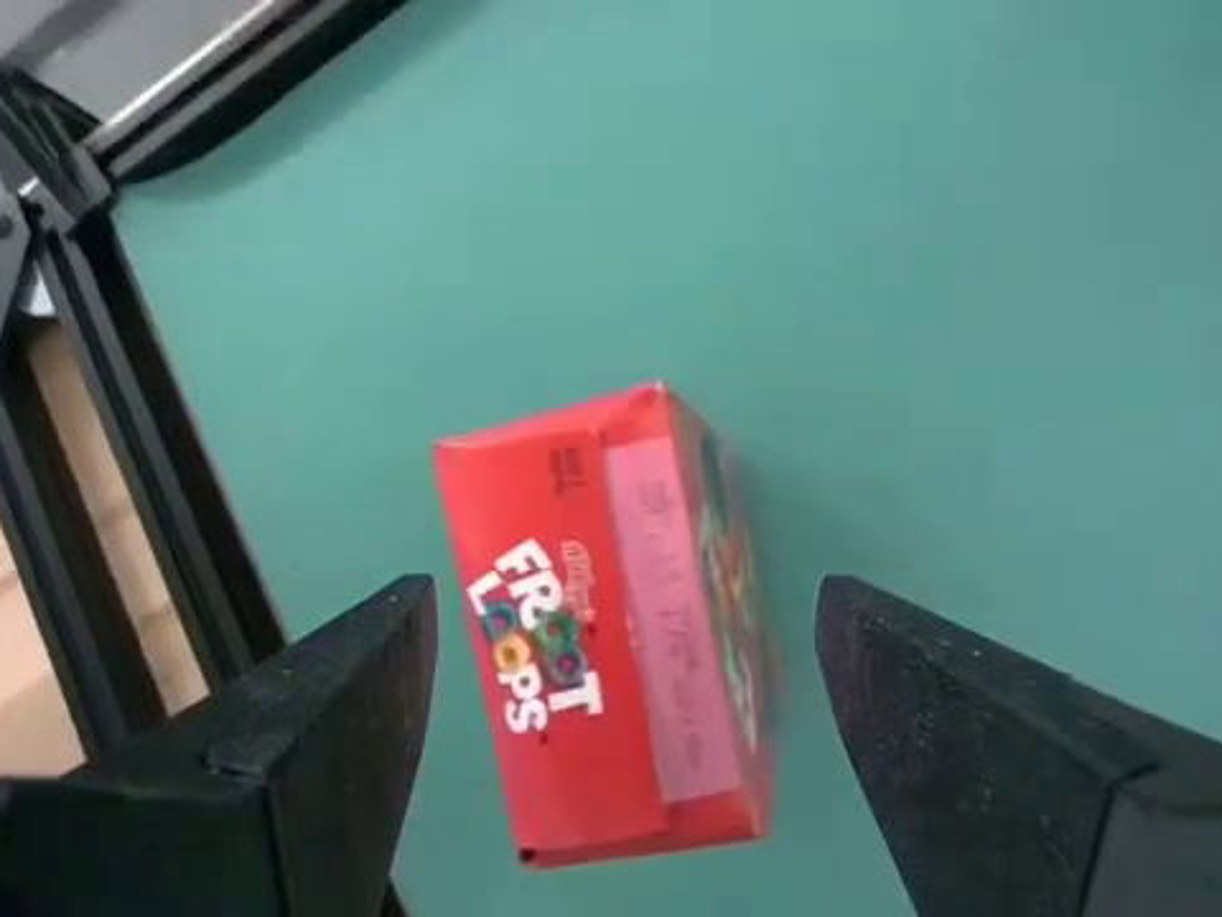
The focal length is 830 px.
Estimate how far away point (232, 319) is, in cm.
29.2
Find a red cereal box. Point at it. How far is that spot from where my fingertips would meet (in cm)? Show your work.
Where the fingertips would meet: pixel (631, 610), depth ≈ 11.0 cm
Red cereal box: pixel (609, 625), depth ≈ 13.4 cm
Forward = object depth - fingertip depth = 13.4 - 11.0 = 2.4 cm
Right of the fingertips ≈ -0.1 cm
Down from the fingertips ≈ 0.7 cm
Distance = √(forward² + right² + down²) = √(2.4² + (-0.1)² + 0.7²) = 2.5 cm
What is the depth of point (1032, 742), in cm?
6.6
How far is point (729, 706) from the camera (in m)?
0.131
